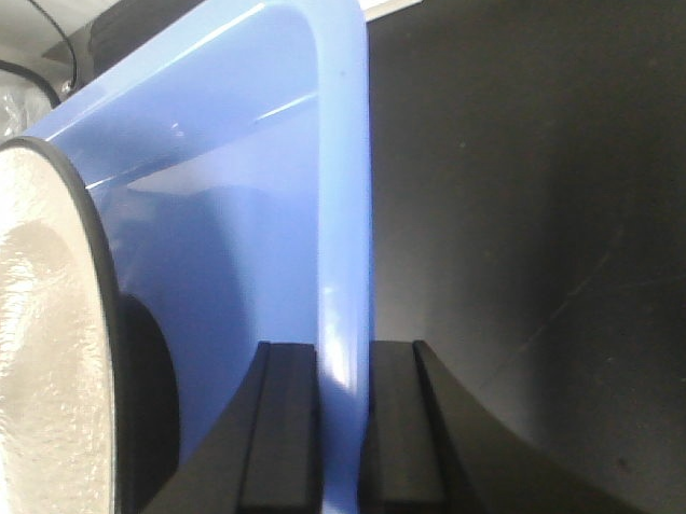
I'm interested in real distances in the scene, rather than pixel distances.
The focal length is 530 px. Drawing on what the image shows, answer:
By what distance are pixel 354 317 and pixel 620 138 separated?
1.031 ft

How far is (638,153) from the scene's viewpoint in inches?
13.42

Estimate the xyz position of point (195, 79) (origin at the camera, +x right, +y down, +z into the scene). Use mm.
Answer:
(-48, -58, 172)

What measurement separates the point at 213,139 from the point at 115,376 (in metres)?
0.099

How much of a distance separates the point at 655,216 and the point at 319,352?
299 mm

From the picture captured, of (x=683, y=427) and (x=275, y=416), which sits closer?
(x=275, y=416)

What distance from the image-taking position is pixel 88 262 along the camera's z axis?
147 millimetres

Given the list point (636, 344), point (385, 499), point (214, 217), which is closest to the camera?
point (385, 499)

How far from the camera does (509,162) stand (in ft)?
1.320

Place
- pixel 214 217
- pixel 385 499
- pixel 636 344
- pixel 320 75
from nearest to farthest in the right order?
pixel 385 499 → pixel 320 75 → pixel 214 217 → pixel 636 344

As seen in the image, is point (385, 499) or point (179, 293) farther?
point (179, 293)

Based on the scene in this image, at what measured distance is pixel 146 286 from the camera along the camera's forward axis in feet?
0.759

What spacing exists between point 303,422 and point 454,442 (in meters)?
0.023

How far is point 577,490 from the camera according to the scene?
6.2 centimetres

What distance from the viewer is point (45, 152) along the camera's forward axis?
169mm

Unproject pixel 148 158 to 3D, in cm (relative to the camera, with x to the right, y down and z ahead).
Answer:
(-8.0, -4.0, 22.0)

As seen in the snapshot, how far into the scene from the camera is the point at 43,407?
226 mm

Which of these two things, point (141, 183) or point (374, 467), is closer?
point (374, 467)

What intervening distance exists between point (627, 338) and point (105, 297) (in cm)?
29.6

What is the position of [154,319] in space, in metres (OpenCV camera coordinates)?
(-0.080, 0.027, 0.228)

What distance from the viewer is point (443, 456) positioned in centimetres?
7.6

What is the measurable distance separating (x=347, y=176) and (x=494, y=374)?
28.2cm

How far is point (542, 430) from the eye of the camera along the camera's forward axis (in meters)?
0.342
